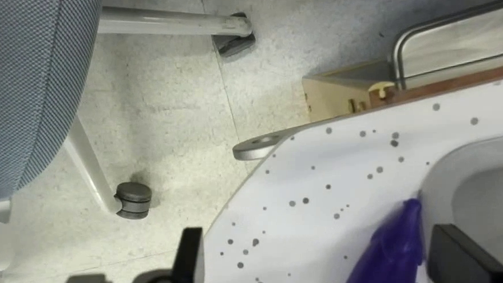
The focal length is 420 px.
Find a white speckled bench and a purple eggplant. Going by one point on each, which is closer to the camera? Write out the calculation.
White speckled bench: at (278, 227), depth ≈ 21.0 cm
Purple eggplant: at (381, 273), depth ≈ 17.9 cm
Compare the depths: 17.9 < 21.0
Closer to the camera: purple eggplant
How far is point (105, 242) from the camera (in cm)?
89.4
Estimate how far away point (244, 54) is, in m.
0.75
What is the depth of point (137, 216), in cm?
82.9
